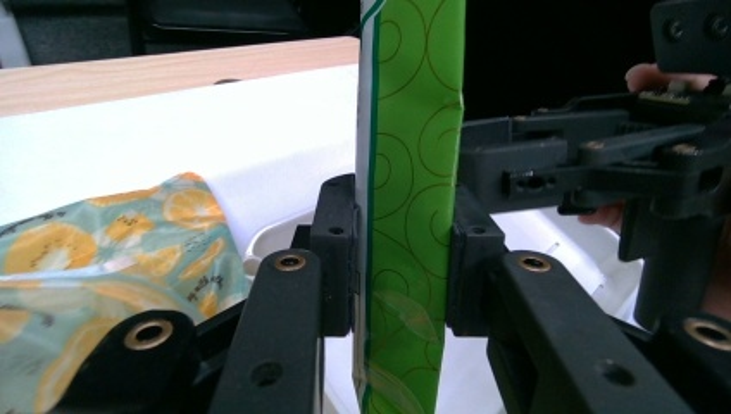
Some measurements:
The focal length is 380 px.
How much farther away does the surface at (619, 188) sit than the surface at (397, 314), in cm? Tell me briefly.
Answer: Estimated 2.4cm.
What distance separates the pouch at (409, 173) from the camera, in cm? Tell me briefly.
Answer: 8.5cm, roughly.
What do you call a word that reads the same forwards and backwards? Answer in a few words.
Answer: A palindrome
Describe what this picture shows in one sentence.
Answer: A black gripper holds up a green package with swirl patterns above a white container, with a lemon-patterned pouch on the left and another black device with a hand near it on the right.
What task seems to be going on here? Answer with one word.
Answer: Grasping
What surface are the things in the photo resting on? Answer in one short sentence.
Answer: They are on a white tabletop with a wood-coloured edge.
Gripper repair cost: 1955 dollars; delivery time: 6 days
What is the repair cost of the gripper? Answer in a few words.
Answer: 1955 dollars
